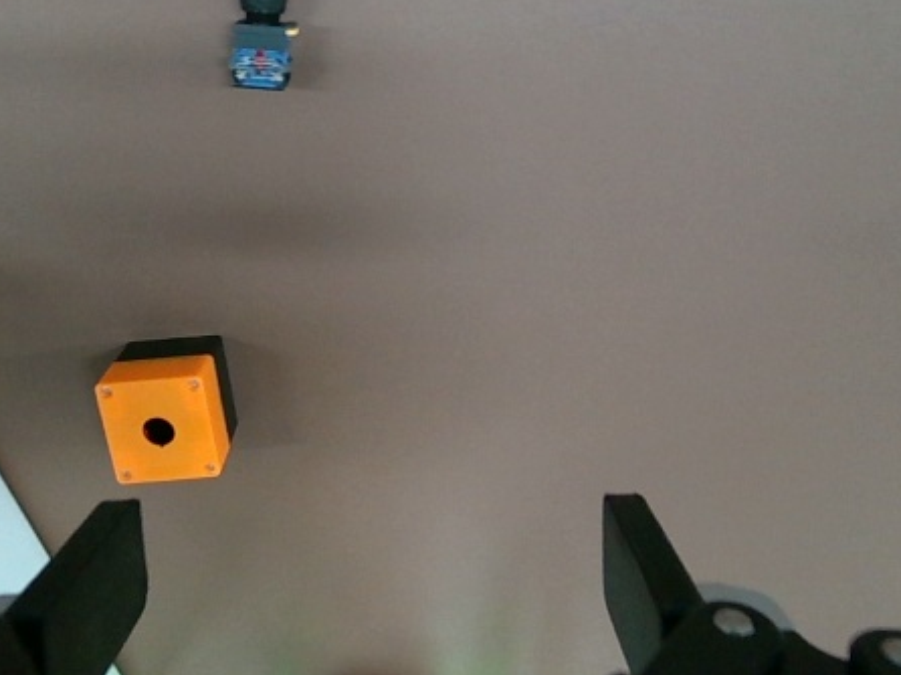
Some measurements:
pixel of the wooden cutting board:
No wooden cutting board in view.
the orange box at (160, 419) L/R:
Left.
